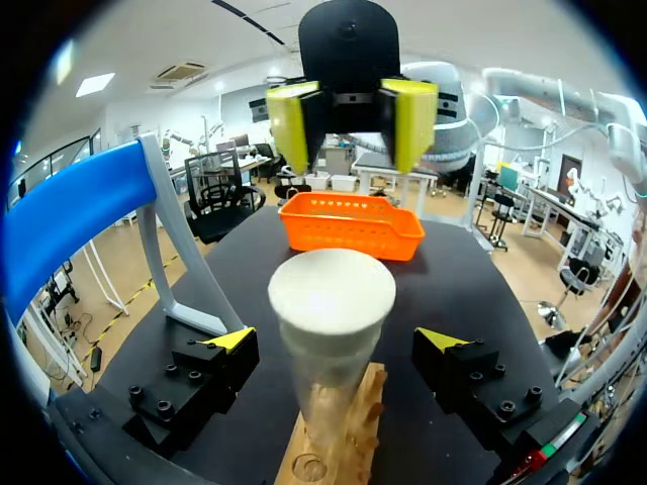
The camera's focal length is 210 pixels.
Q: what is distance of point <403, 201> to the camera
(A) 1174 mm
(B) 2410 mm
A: (B)
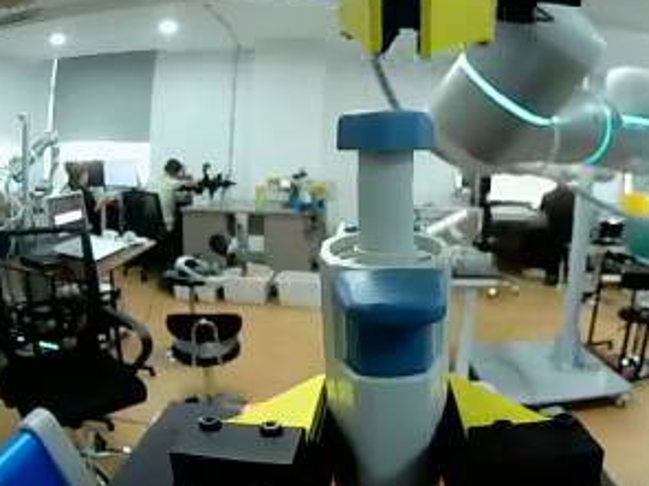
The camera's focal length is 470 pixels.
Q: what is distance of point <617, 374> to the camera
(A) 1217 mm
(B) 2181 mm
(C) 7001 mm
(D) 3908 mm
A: (B)
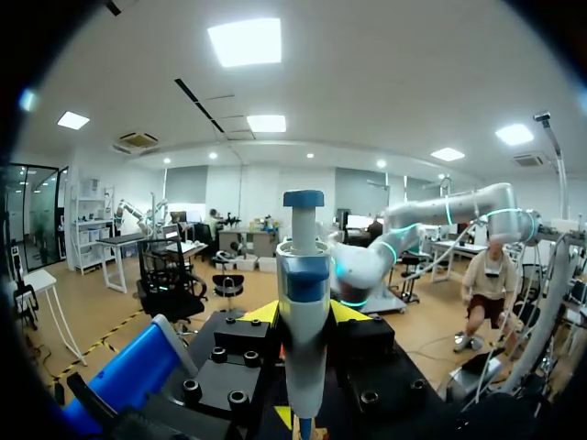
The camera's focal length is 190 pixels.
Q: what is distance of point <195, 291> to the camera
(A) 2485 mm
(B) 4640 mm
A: (A)
